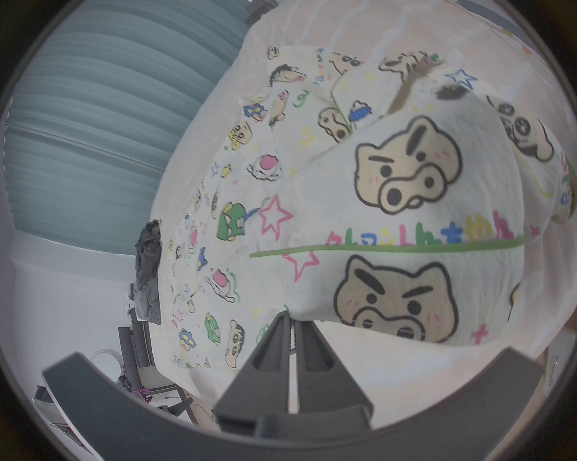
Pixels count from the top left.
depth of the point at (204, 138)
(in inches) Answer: Depth: 16.1in.
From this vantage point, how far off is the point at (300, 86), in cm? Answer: Approximately 13.0cm.
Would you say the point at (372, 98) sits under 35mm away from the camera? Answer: nope
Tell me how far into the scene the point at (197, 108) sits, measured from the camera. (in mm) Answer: Approximately 1009mm.
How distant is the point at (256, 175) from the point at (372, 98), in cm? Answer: Just about 14.4cm.
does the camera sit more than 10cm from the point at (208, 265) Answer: yep
